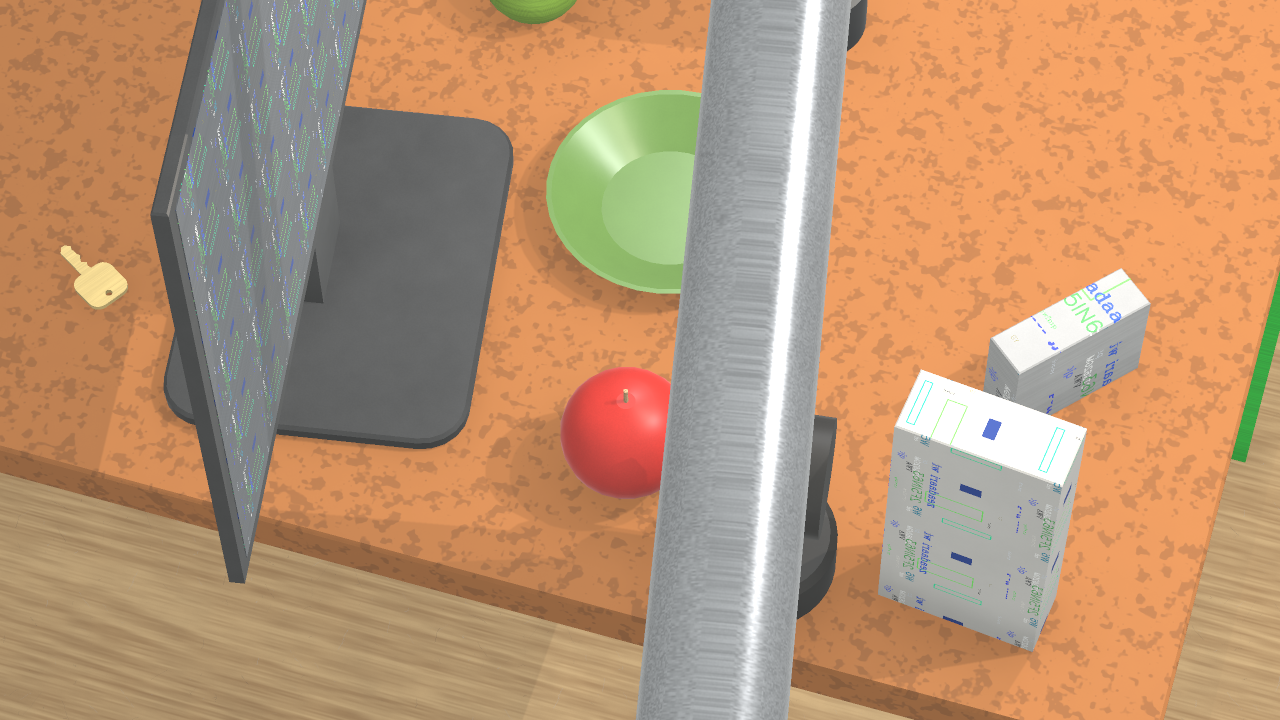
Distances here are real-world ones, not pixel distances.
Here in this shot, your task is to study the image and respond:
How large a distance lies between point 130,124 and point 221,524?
41.4cm

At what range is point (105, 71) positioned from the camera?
212.7 centimetres

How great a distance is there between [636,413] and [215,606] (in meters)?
1.02

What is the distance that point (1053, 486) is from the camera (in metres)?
1.77

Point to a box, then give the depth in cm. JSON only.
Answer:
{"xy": [1070, 346], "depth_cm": 194.2}

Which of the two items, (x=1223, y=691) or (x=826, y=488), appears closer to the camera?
(x=826, y=488)

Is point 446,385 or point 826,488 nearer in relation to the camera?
point 826,488

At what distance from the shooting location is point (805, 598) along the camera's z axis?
1.91 meters

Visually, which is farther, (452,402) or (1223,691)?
(1223,691)

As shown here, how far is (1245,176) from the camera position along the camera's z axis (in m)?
2.08

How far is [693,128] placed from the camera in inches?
82.19

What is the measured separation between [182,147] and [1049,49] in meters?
0.72

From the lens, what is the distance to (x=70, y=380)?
2.01 metres

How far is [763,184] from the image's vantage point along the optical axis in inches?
48.17

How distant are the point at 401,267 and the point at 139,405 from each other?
0.17 meters

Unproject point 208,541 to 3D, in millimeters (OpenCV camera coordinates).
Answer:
(-345, 145, 2908)

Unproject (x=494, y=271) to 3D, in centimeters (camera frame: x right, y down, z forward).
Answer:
(-8.2, -5.0, 204.7)

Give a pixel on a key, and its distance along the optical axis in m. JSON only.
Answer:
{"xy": [95, 280], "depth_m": 2.045}

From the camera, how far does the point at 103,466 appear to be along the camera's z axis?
198.4 cm
